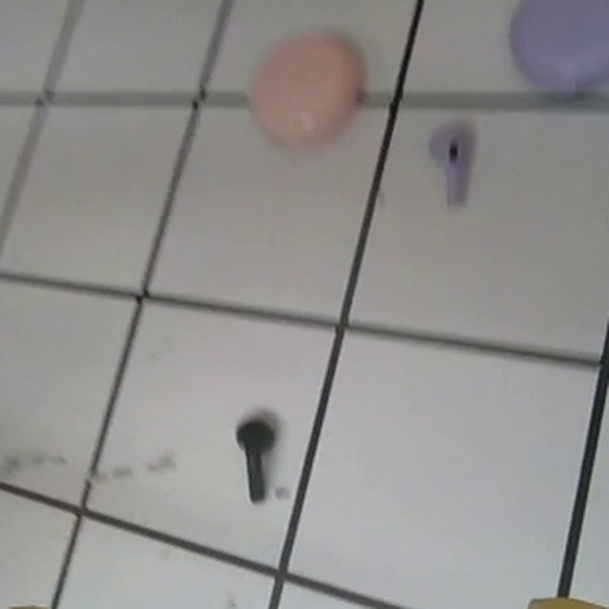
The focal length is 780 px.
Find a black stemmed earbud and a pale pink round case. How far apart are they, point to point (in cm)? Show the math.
Black stemmed earbud: at (258, 451), depth ≈ 30.9 cm
Pale pink round case: at (307, 84), depth ≈ 33.0 cm
Offset across the image ≈ 15.4 cm
Depth offset = 33.0 - 30.9 = 2.1 cm
Distance = √(offset across the image² + depth offset²) = √(15.4² + 2.1²) = 15.5 cm
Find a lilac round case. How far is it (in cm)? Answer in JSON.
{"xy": [580, 24], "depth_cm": 28.6}
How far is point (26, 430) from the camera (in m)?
0.368
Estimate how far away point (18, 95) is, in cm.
43.0
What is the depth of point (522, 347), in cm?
28.3
